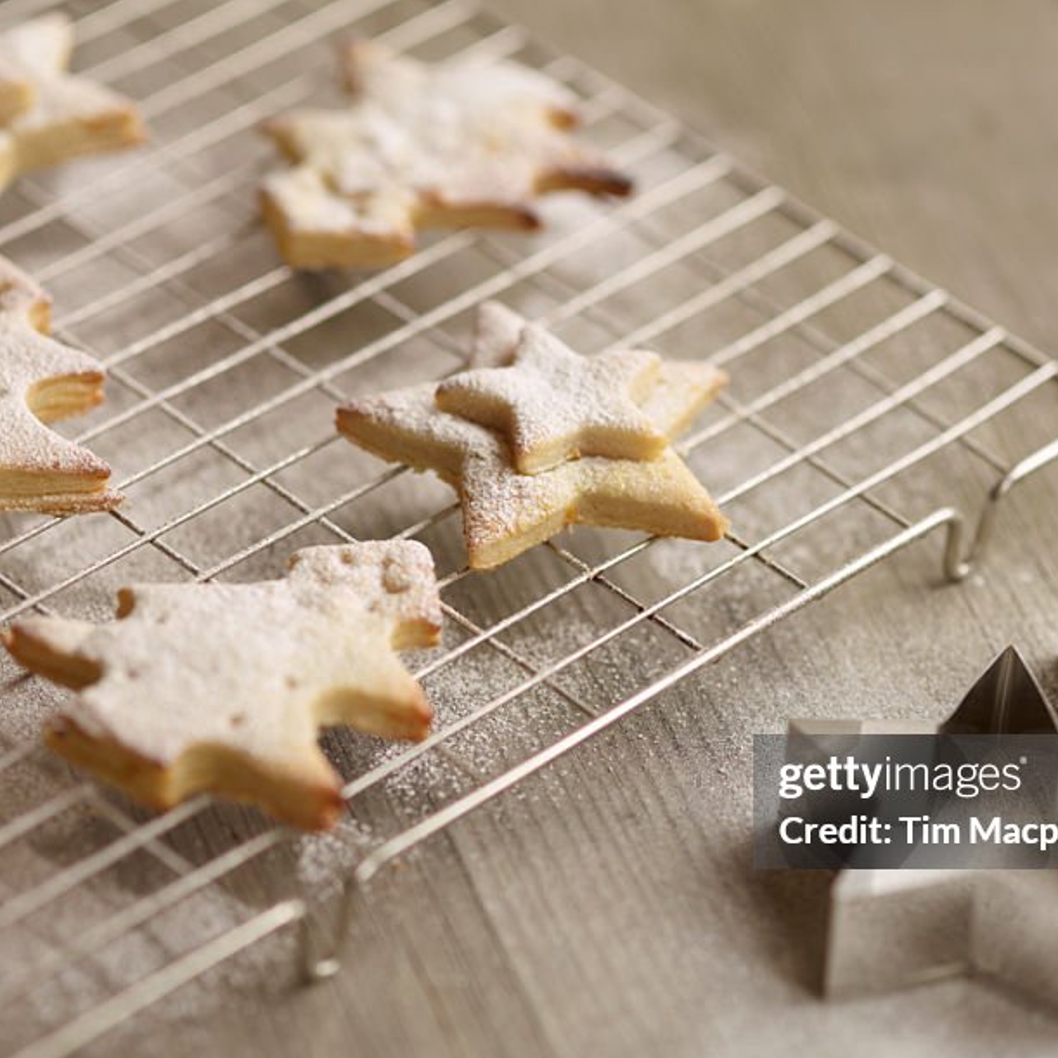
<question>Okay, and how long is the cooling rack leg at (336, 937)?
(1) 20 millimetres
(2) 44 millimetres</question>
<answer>1</answer>
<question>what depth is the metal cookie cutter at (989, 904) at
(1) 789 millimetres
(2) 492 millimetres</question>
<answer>2</answer>
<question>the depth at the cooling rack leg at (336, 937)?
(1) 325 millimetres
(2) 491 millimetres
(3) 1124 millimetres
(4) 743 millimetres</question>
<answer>2</answer>
